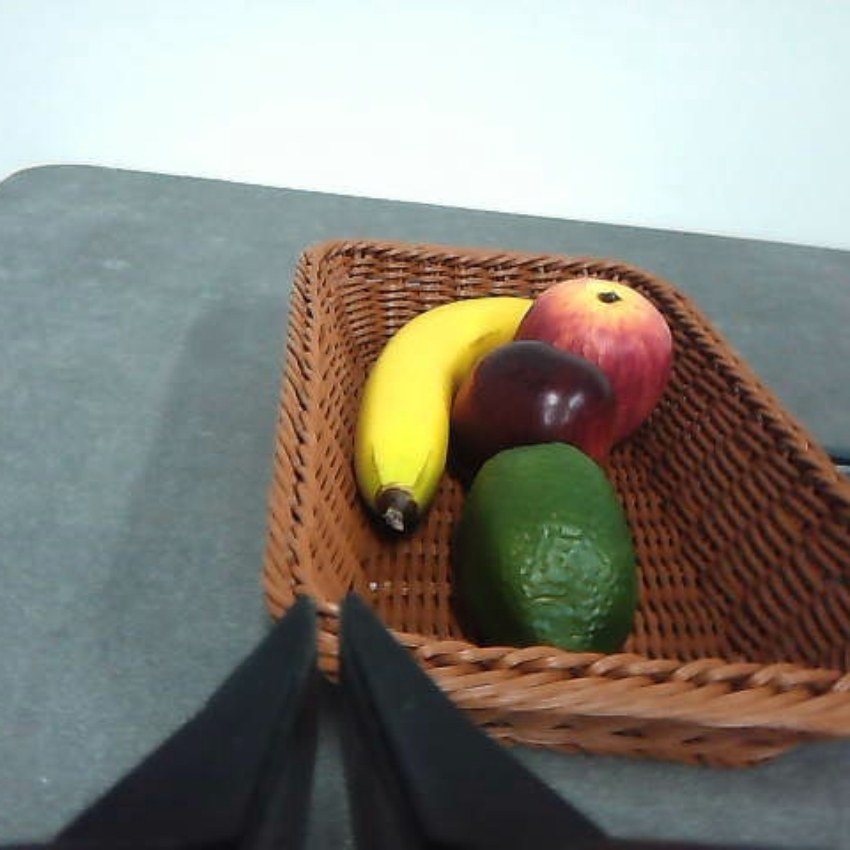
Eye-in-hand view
Q1. With the wrist camera held in place, toward which side should the red-orange fruit @ [601, 335] be moved to centre it horizontally in the image?
a: right b: left
A1. b

Q2. Choose right or left: which side of the red-orange fruit @ [601, 335] is the brown wicker basket @ [741, 533] on in the image?
a: left b: right
A2. b

Q3. Across the image, toward the yellow banana, which way does the brown wicker basket @ [741, 533] need to go? Left or right?
a: left b: right
A3. a

Q4. Within the camera frame, is the red-orange fruit @ [601, 335] situated up or down from the dark green avocado?
a: up b: down
A4. a

